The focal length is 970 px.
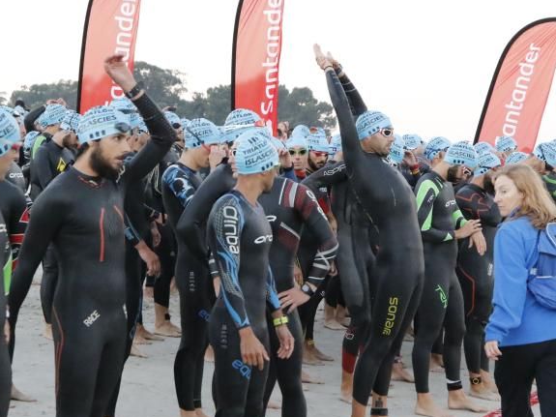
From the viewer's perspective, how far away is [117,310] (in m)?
4.75

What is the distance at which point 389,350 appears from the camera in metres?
6.88

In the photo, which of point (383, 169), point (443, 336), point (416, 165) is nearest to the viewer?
point (383, 169)

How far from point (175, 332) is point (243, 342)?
5.64m

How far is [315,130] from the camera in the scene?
38.7 ft

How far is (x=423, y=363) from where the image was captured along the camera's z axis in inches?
300

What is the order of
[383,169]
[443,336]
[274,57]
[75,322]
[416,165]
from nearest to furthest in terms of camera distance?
[75,322], [383,169], [443,336], [416,165], [274,57]

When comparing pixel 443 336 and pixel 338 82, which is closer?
pixel 338 82

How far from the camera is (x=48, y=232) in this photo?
15.4 ft

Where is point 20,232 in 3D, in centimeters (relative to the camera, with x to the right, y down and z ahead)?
(-128, 12, 493)

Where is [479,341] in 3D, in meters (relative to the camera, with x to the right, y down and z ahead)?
(1.80, 1.19, 8.56)

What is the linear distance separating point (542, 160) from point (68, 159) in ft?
15.7

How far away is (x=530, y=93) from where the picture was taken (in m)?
14.6

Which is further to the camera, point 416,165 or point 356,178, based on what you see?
point 416,165

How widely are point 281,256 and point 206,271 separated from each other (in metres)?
0.88

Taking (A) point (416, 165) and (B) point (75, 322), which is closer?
(B) point (75, 322)

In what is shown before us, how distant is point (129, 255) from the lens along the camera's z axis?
7204 mm

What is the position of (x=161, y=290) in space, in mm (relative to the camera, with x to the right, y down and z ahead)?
(-1253, 891, 10593)

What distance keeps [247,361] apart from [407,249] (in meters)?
2.25

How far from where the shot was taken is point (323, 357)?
994cm

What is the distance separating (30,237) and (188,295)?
220 centimetres

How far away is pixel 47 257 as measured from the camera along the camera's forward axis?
7515 mm

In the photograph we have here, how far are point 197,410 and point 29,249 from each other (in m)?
2.63
